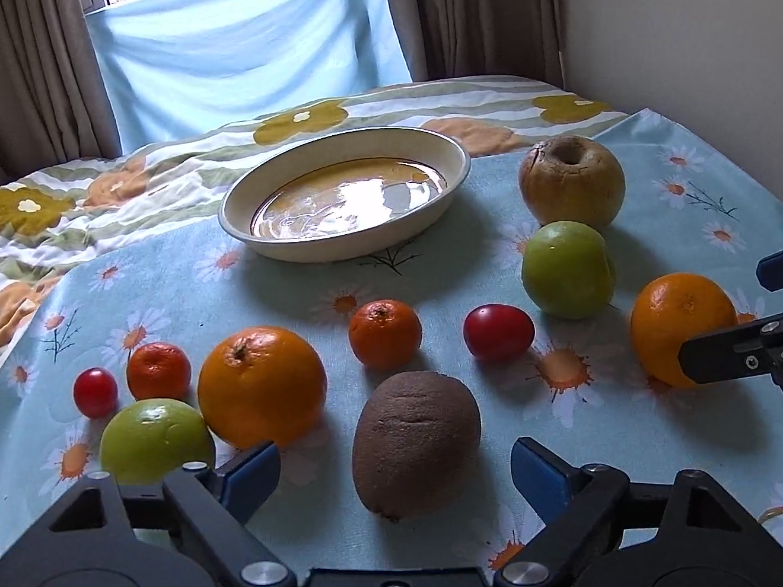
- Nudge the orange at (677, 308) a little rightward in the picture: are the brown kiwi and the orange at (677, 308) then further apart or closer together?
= further apart
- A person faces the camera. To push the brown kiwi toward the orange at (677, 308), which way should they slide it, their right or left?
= left
